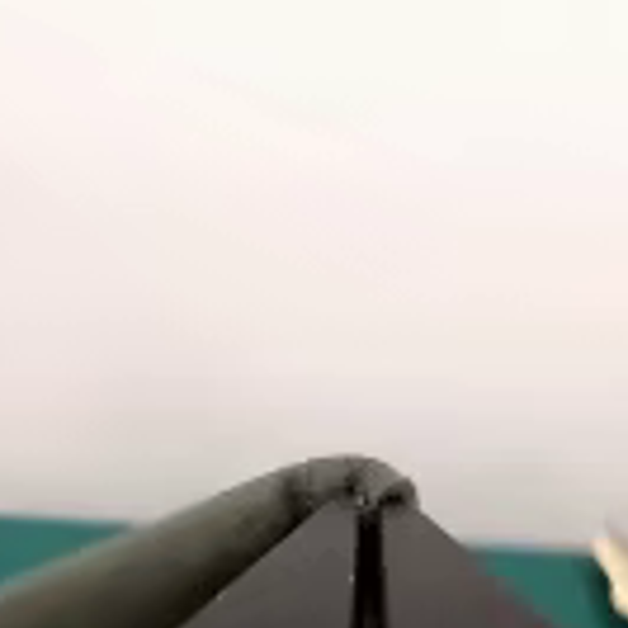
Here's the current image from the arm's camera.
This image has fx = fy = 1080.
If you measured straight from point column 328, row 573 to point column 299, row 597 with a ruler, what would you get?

0.8 cm

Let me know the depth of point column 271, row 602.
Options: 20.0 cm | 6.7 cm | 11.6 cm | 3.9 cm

11.6 cm

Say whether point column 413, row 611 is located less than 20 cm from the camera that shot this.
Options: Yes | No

Yes

